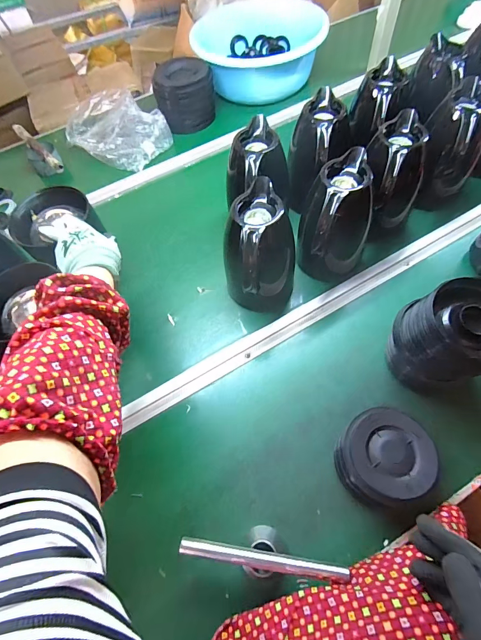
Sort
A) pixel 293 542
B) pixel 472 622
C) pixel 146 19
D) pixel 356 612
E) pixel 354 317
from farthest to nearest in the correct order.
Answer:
pixel 146 19 → pixel 354 317 → pixel 293 542 → pixel 356 612 → pixel 472 622

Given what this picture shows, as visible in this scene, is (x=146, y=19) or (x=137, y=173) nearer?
(x=137, y=173)

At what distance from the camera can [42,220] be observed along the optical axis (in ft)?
1.840

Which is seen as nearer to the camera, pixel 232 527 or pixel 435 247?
pixel 232 527

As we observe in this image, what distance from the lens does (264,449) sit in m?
0.520

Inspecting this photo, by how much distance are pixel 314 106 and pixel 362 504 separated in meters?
0.675

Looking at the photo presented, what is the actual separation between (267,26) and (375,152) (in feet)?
2.776

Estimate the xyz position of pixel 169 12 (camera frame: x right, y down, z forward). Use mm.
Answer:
(-449, -1955, 2118)

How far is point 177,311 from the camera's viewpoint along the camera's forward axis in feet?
2.139

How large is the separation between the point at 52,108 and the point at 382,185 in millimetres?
1318

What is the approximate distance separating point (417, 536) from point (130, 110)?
3.472ft

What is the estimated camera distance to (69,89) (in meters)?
1.304

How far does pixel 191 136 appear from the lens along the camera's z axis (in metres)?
1.003

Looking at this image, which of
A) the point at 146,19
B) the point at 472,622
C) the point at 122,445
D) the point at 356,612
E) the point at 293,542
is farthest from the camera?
the point at 146,19

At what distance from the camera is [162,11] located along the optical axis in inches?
82.77

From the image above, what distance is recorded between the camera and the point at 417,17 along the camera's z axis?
118.1 centimetres

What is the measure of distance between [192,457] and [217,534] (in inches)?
4.31

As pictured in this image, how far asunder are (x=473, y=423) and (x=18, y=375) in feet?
1.955

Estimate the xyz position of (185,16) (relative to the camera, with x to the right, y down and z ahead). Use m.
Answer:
(-0.237, -1.319, 1.450)

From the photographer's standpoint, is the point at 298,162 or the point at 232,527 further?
the point at 298,162

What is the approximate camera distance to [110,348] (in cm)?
35.4

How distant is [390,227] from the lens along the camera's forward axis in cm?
68.0

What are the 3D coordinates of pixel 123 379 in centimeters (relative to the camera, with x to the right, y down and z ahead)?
(-21.0, 10.8, 60.4)
